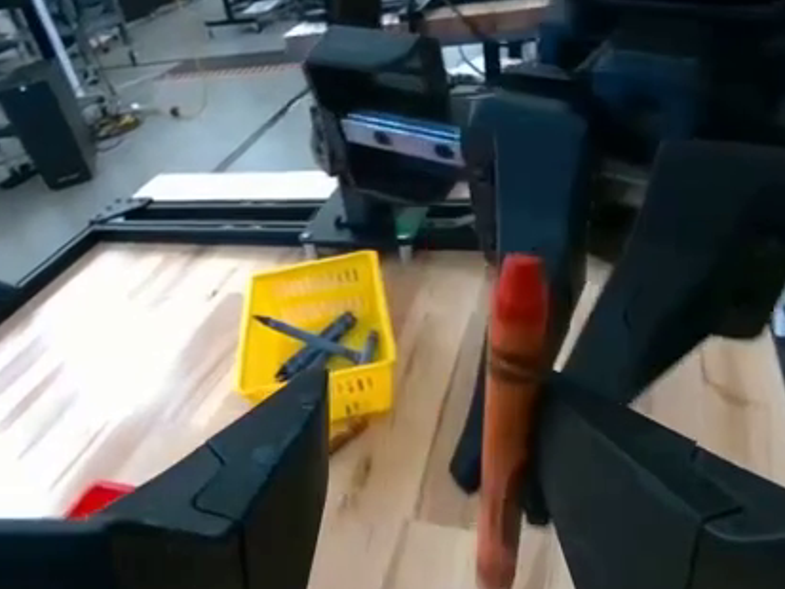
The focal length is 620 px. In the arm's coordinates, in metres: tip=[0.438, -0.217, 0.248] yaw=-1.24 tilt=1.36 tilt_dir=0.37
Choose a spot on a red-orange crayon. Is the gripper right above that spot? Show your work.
Red-orange crayon: at (519, 297)
Spot straight below the gripper: below the picture
Gap right in the picture ≈ 0.013 m
Gap up in the picture ≈ -0.008 m (as if seen from straight overhead; perspective puts the point's pixel above the landing spot)
Picture right, in the arm's axes = (cos(yaw), sin(yaw)) = (cos(-1.24), sin(-1.24)) = (0.325, -0.946)
Picture up, in the arm's axes = (-sin(yaw), cos(yaw)) = (0.946, 0.325)
Move = gap right * picture right + gap up * picture up = 0.013 * (0.325, -0.946) + (-0.008) * (0.946, 0.325) = (-0.003, -0.015) m
New position = tip + move = (0.438, -0.217) + (-0.003, -0.015) = (0.435, -0.232) m
Distance to move = sqrt((-0.003)^2 + (-0.015)^2) = 0.015 m
Lined up (within 0.02 m)? 0.015 < 0.02, so yes
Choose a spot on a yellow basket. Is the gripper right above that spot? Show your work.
Yellow basket: at (305, 291)
Spot straight below the gripper: below the picture
Gap right in the picture ≈ -0.113 m
Gap up in the picture ≈ 0.381 m
Picture right, in the arm's axes = (cos(yaw), sin(yaw)) = (cos(-1.24), sin(-1.24)) = (0.325, -0.946)
Picture up, in the arm's axes = (-sin(yaw), cos(yaw)) = (0.946, 0.325)
Move = gap right * picture right + gap up * picture up = -0.113 * (0.325, -0.946) + 0.381 * (0.946, 0.325) = (0.324, 0.231) m
New position = tip + move = (0.438, -0.217) + (0.324, 0.231) = (0.762, 0.014) m
Distance to move = sqrt(0.324^2 + 0.231^2) = 0.398 m
Lined up (within 0.02 m)? 0.398 >= 0.02, so no
